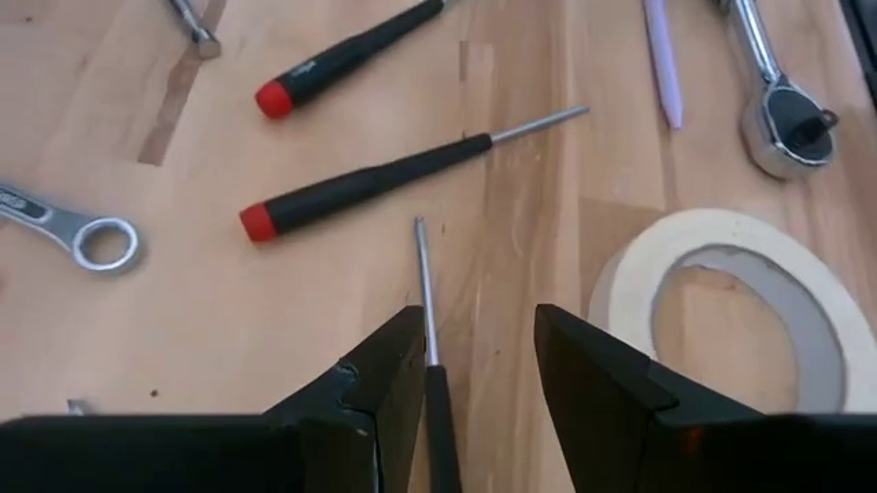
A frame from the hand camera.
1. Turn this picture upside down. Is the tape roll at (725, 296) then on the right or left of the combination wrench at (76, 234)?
left
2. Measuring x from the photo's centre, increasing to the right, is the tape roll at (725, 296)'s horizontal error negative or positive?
positive
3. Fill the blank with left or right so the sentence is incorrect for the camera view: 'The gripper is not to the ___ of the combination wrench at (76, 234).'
right
